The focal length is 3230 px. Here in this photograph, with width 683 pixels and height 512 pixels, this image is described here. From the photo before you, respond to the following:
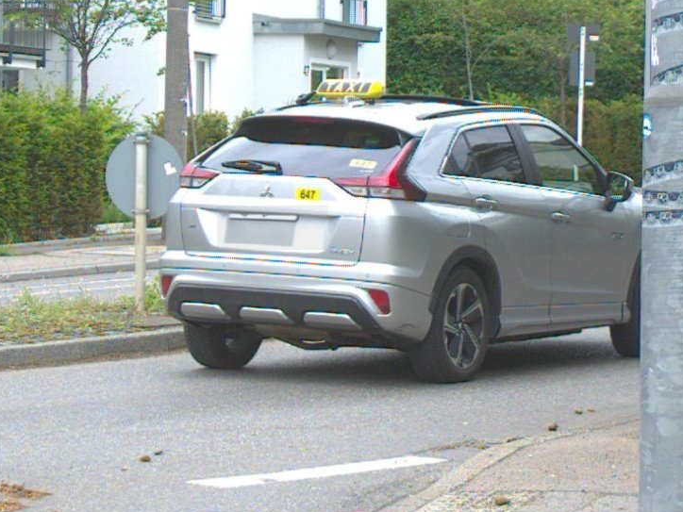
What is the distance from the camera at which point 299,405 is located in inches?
697

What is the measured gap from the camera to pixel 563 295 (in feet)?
64.4

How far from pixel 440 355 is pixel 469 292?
1.35 feet

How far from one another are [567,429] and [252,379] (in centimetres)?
314

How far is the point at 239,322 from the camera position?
18.4 m

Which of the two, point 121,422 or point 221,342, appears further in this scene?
point 221,342

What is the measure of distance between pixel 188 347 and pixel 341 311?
1.63 m

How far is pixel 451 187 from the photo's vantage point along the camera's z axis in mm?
18515

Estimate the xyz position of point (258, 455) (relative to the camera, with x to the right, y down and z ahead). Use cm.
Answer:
(-39, 92, 1507)

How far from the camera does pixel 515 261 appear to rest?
1919 cm

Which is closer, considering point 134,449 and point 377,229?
point 134,449

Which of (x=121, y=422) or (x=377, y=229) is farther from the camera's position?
(x=377, y=229)

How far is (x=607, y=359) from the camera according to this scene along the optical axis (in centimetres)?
2094

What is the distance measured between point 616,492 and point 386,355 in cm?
505

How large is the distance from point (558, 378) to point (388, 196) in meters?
2.02

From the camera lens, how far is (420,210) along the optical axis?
1829 centimetres

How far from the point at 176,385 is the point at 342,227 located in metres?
1.63

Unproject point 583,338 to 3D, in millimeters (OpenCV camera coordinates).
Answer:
(1522, 520, 20507)

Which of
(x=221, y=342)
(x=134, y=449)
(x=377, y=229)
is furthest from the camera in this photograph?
(x=221, y=342)

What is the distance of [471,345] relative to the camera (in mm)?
18795

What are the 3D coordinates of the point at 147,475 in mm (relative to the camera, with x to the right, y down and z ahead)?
(-852, 957, 14202)

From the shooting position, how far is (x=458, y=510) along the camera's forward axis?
43.0 feet

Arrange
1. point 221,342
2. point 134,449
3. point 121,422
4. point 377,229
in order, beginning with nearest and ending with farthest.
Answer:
1. point 134,449
2. point 121,422
3. point 377,229
4. point 221,342
